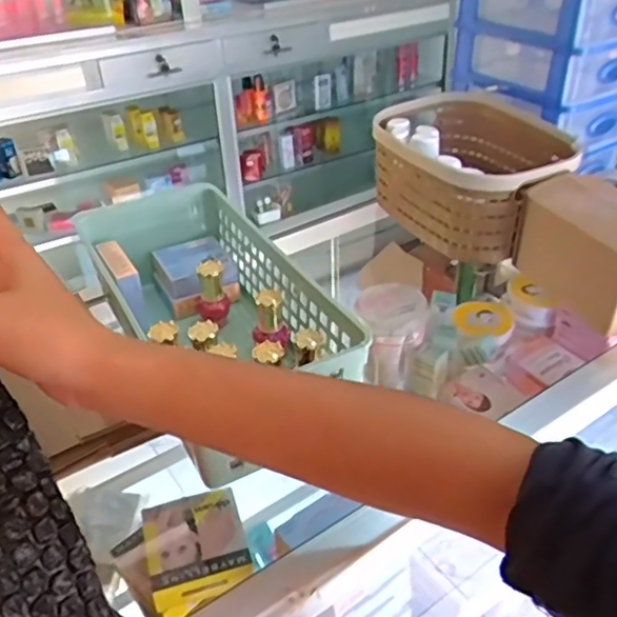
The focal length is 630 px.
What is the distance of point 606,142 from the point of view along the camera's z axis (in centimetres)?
69.6

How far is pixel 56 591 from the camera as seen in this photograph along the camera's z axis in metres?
0.307

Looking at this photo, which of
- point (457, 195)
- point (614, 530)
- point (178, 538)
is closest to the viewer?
point (614, 530)

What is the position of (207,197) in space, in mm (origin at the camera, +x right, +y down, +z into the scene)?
(-97, -107, 611)

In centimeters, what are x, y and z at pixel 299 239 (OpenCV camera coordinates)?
(-1.3, -9.7, 89.1)

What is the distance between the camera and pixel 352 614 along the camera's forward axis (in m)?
0.501

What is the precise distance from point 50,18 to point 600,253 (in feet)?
5.420

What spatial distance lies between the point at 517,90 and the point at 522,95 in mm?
30

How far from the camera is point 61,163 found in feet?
5.777

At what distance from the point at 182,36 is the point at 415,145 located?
145.0cm

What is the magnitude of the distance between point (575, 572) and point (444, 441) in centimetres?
7.9

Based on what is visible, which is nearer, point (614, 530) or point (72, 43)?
point (614, 530)

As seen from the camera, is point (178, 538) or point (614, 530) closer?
point (614, 530)

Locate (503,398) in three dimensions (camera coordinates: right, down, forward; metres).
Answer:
(0.235, 0.108, 0.762)

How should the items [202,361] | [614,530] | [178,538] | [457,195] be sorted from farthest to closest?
[457,195] → [178,538] → [202,361] → [614,530]

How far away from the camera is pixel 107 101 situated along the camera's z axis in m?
1.729

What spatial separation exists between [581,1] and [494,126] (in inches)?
5.99

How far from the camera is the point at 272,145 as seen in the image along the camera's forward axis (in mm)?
2142

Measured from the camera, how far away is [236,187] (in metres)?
2.001

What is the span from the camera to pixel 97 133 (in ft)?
5.954

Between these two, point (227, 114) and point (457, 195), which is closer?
point (457, 195)

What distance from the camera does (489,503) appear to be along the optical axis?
327 millimetres

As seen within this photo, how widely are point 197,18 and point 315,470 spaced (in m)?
1.806
